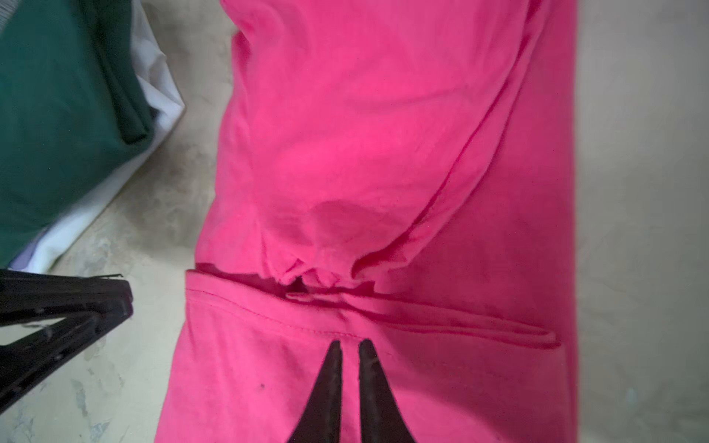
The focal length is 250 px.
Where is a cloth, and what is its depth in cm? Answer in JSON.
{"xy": [459, 299], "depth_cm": 11.5}
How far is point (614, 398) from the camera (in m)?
0.094
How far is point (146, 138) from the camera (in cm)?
20.7
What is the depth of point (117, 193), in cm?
25.2
